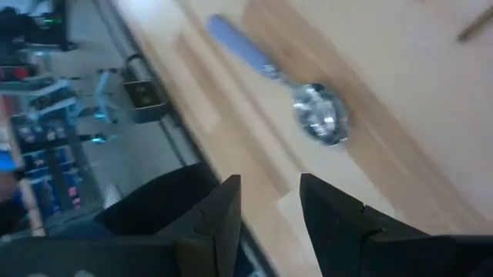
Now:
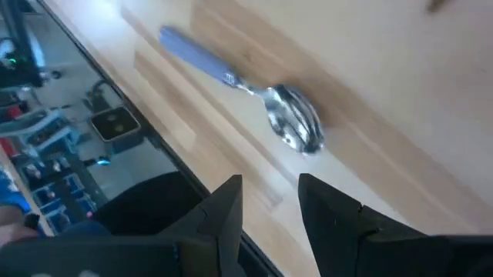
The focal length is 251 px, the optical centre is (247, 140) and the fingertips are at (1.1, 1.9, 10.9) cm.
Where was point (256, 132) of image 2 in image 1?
[280, 123]
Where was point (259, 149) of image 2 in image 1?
[279, 139]
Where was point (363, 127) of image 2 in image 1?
[379, 129]
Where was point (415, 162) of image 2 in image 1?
[421, 167]
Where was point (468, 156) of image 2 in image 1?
[469, 168]
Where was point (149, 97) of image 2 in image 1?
[181, 78]
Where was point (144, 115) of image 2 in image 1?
[170, 94]
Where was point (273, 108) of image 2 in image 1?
[304, 101]
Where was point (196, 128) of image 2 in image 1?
[221, 112]
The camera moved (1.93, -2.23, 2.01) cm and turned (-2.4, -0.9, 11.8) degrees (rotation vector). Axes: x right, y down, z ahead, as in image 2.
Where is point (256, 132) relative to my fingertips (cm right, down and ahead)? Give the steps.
Same point in image 1: (280, 123)
Lens distortion: small
Without the rotation = (280, 123) rotated by (2.4, 0.9, -11.8) degrees = (279, 106)
Parallax in y = 106 - 132 = -26 px
Pixels from centre = 106 - 140 = -34 px
Depth = (focal length * move down - pixels from centre * move ahead) / parallax = (251 * (-2.23) - (-34) * 2.01) / (-26) = (-559.73 - (-68.34)) / (-26) = -491.39 / (-26) = 18.9 cm
Right of the camera = (x - centre x) * depth / focal length = (256 - 247) * 18.9 / 251 = 0.7 cm
Down from the camera = (y - centre y) * depth / focal length = (132 - 140) * 18.9 / 251 = -0.6 cm
From the fingertips = (right, down, depth) - fingertips = (0.7, -0.6, 18.9) - (1.1, 1.9, 10.9) = (-0.4, -2.5, 8.0) cm
Between the fingers? no
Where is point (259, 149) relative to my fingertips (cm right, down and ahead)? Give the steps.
Same point in image 1: (279, 139)
Lens distortion: small
Without the rotation = (279, 139) rotated by (2.4, 0.9, -11.8) degrees = (281, 122)
Parallax in y = 122 - 149 = -27 px
Pixels from centre = 122 - 140 = -18 px
Depth = (focal length * move down - pixels from centre * move ahead) / parallax = (251 * (-2.23) - (-18) * 2.01) / (-27) = (-559.73 - (-36.18)) / (-27) = -523.55 / (-27) = 19.4 cm
Right of the camera = (x - centre x) * depth / focal length = (259 - 247) * 19.4 / 251 = 0.9 cm
Down from the camera = (y - centre y) * depth / focal length = (149 - 140) * 19.4 / 251 = 0.7 cm
From the fingertips = (right, down, depth) - fingertips = (0.9, 0.7, 19.4) - (1.1, 1.9, 10.9) = (-0.2, -1.2, 8.5) cm
Between the fingers? no
